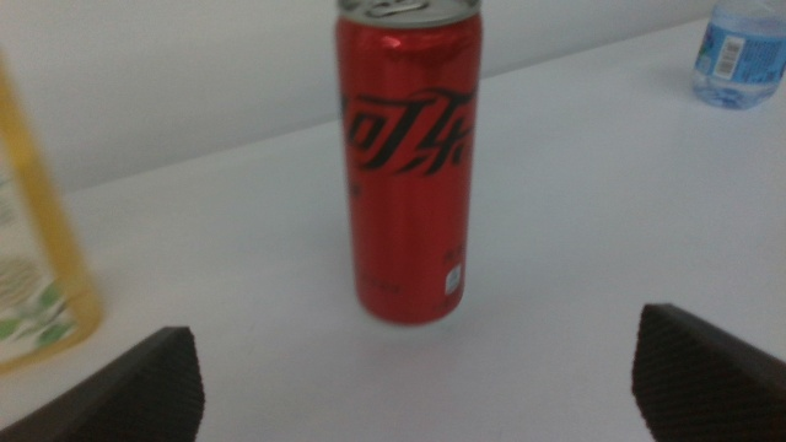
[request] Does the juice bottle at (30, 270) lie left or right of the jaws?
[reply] left
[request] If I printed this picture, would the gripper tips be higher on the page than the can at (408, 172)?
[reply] no
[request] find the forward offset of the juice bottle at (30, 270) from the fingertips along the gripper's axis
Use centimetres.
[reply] 12
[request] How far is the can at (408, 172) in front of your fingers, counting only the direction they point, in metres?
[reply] 0.11
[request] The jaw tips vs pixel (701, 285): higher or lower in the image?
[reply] lower
